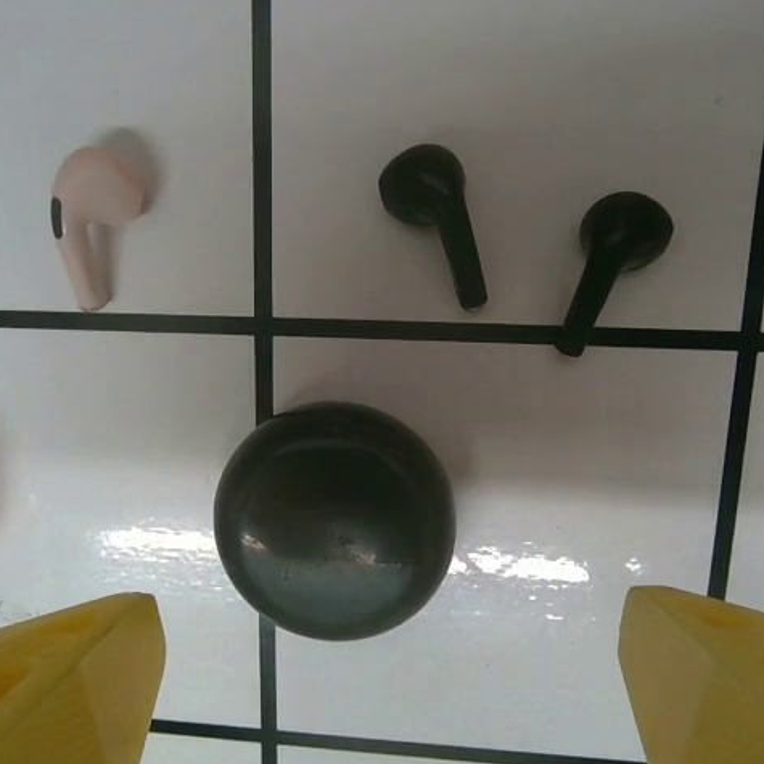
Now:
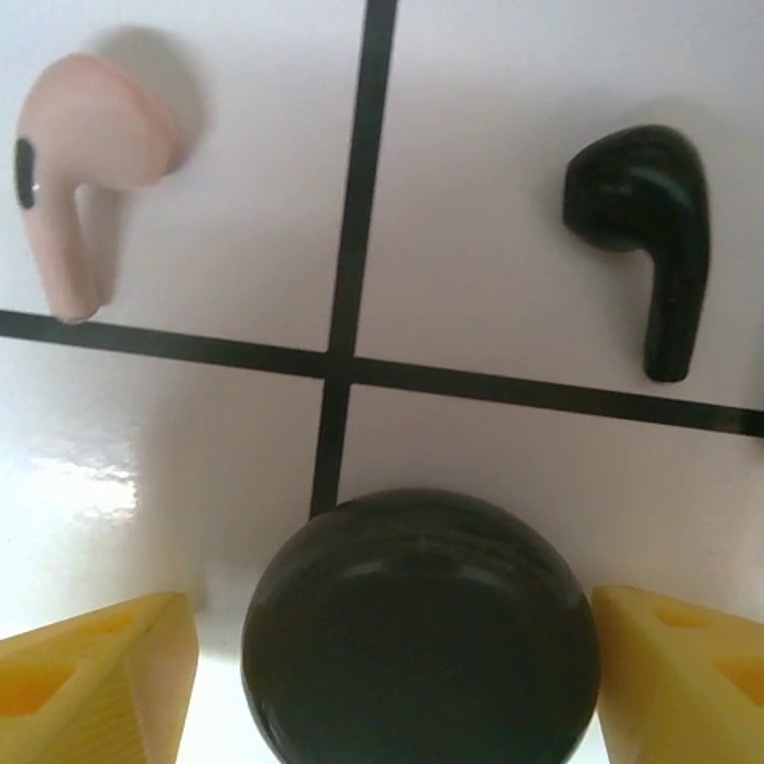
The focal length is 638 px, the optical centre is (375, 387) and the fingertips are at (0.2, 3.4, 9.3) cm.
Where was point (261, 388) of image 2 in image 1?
[215, 345]
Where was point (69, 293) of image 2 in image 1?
[89, 291]
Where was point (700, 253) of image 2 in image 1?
[461, 218]
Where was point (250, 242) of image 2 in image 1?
[197, 250]
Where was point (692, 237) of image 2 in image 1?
[454, 208]
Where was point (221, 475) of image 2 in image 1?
[195, 405]
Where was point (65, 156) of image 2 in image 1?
[79, 206]
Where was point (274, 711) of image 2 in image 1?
[233, 552]
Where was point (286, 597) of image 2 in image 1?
[238, 473]
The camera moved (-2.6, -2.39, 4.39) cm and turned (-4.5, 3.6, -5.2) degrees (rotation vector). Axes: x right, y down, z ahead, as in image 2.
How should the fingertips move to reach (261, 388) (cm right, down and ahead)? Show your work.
In image 1: (215, 345)
Lens distortion: small
Without the rotation = (215, 345) rotated by (4.5, -3.6, 5.2) degrees = (177, 277)
Disparity in y = 277 − 388 = -111 px
Pixels from centre = 277 − 387 = -110 px
Depth = (focal length × move down − pixels from centre × move ahead) / disparity = (638 × (-2.39) − (-110) × 4.39) / (-111) = (-1524.82 − (-482.9)) / (-111) = -1041.92 / (-111) = 9.4 cm
Right of the camera = (x − centre x) × depth / focal length = (261 − 375) × 9.4 / 638 = -1.7 cm
Down from the camera = (y − centre y) × depth / focal length = (388 − 387) × 9.4 / 638 = 0.0 cm
From the fingertips = (right, down, depth) − fingertips = (-1.7, 0.0, 9.4) − (0.2, 3.4, 9.3) = (-1.9, -3.4, 0.1) cm
Between the fingers? no
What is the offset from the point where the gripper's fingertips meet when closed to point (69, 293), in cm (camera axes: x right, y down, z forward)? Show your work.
In image 1: (89, 291)
Lens distortion: small
Without the rotation = (89, 291) rotated by (4.5, -3.6, 5.2) degrees = (47, 206)
Disparity in y = 206 − 293 = -87 px
Pixels from centre = 206 − 387 = -181 px
Depth = (focal length × move down − pixels from centre × move ahead) / disparity = (638 × (-2.39) − (-181) × 4.39) / (-87) = (-1524.82 − (-794.59)) / (-87) = -730.23 / (-87) = 8.4 cm
Right of the camera = (x − centre x) × depth / focal length = (69 − 375) × 8.4 / 638 = -4.0 cm
Down from the camera = (y − centre y) × depth / focal length = (293 − 387) × 8.4 / 638 = -1.2 cm
From the fingertips = (right, down, depth) − fingertips = (-4.0, -1.2, 8.4) − (0.2, 3.4, 9.3) = (-4.2, -4.6, -0.9) cm
Between the fingers? no
